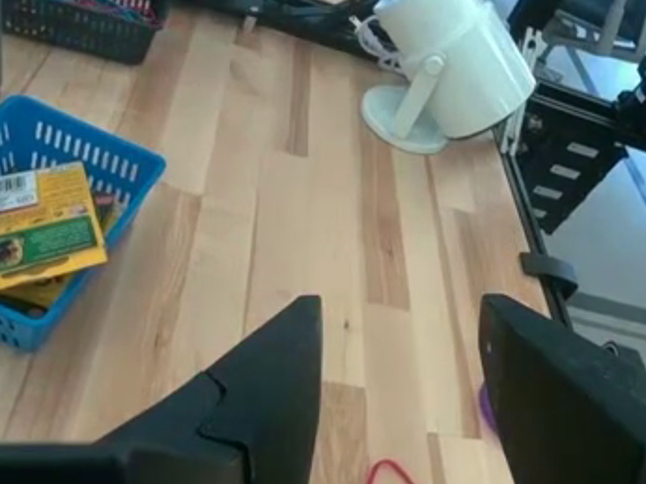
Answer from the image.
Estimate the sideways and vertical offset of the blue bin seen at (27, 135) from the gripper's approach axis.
left: 24cm, down: 4cm
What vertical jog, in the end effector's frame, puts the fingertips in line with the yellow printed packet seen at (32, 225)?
down: 7cm
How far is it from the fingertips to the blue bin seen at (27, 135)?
39cm
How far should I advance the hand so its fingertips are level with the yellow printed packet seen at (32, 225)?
22cm
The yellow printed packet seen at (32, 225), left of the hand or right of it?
left
